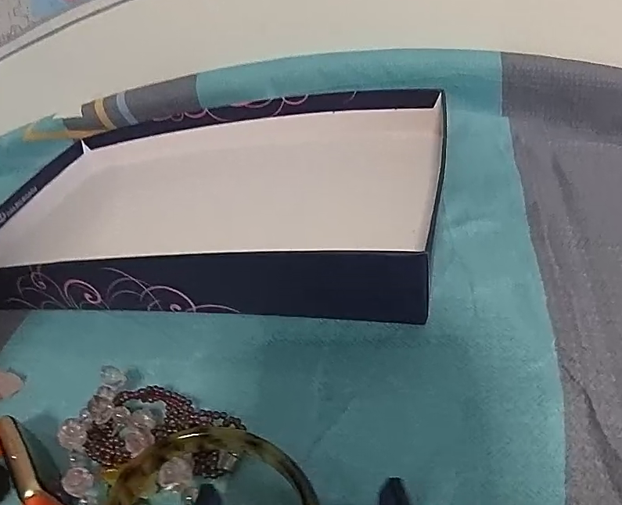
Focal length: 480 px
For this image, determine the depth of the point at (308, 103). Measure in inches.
12.7 in
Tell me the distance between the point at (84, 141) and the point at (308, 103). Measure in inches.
8.0 in
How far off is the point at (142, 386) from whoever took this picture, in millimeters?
169 mm
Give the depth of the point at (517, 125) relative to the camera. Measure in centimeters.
29.7 cm
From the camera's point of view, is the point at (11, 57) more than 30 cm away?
yes
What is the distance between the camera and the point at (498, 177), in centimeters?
25.2 cm
